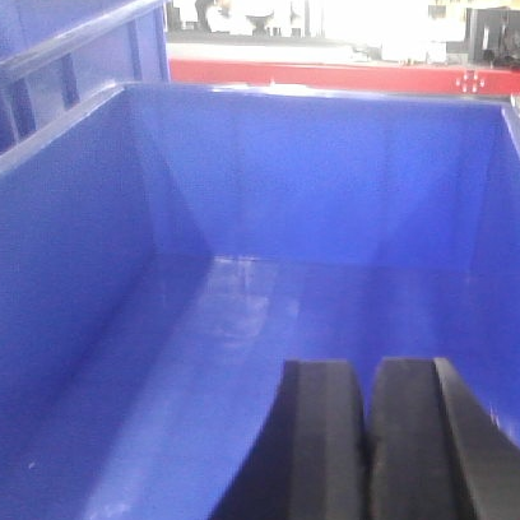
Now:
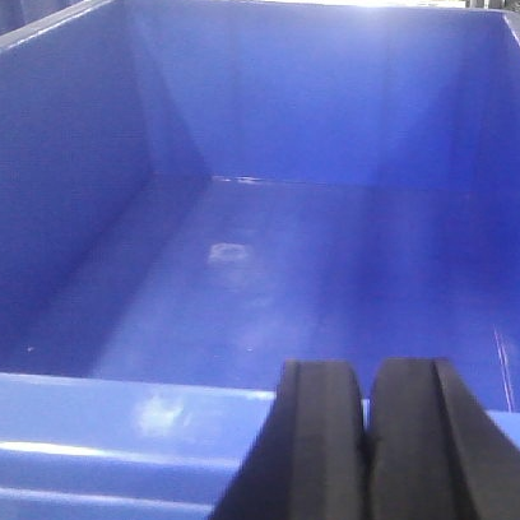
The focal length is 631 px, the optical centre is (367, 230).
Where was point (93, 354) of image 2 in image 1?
[95, 472]
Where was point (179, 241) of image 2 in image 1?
[180, 334]
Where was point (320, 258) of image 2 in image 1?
[320, 352]
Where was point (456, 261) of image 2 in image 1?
[456, 356]
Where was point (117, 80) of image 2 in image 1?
[121, 172]
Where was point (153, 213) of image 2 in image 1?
[155, 300]
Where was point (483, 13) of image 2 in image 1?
[481, 106]
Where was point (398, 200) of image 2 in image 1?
[398, 282]
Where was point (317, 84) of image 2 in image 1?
[319, 170]
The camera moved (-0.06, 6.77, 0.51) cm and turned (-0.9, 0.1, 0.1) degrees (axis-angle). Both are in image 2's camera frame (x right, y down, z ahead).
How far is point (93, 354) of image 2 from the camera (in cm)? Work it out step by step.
Match in image 1: (95, 472)
Lens distortion: small
Corrected for the turn = (95, 472) rotated by (0.9, -0.1, -0.1) degrees = (96, 461)
Parallax in y = 461 − 354 = 107 px
Pixels from centre = 461 − 230 = 231 px
Depth = (focal length × move down − pixels from centre × move ahead) / parallax = (631 × 6.77 − 231 × 0.51) / 107 = (4271.87 − 117.81) / 107 = 4154.06 / 107 = 38.8 cm
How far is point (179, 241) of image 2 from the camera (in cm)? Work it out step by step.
Match in image 1: (180, 334)
Lens distortion: small
Corrected for the turn = (180, 334) rotated by (0.9, -0.1, -0.1) degrees = (179, 324)
Parallax in y = 324 − 241 = 83 px
Pixels from centre = 324 − 230 = 94 px
Depth = (focal length × move down − pixels from centre × move ahead) / parallax = (631 × 6.77 − 94 × 0.51) / 83 = (4271.87 − 47.94) / 83 = 4223.93 / 83 = 50.9 cm
